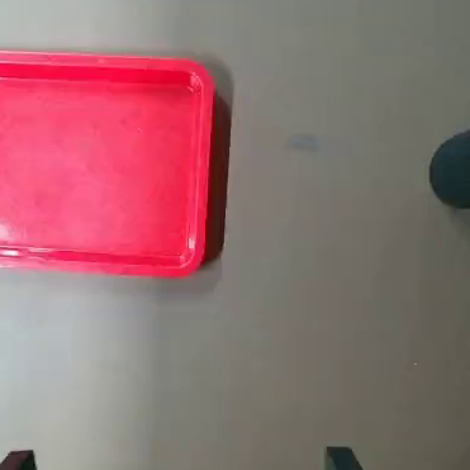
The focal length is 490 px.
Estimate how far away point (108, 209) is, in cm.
63.8
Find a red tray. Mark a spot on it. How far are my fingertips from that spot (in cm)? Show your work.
Where the fingertips would meet: pixel (185, 452), depth ≈ 15.6 cm
Red tray: pixel (79, 152), depth ≈ 63.1 cm
Forward = object depth - fingertip depth = 63.1 - 15.6 = 47.5 cm
Right of the fingertips ≈ -16.3 cm
Down from the fingertips ≈ -22.0 cm
Straight-line distance = √(forward² + right² + down²) = √(47.5² + (-16.3)² + (-22.0)²) = 54.8 cm
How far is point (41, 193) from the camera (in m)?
0.64
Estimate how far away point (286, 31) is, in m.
0.60
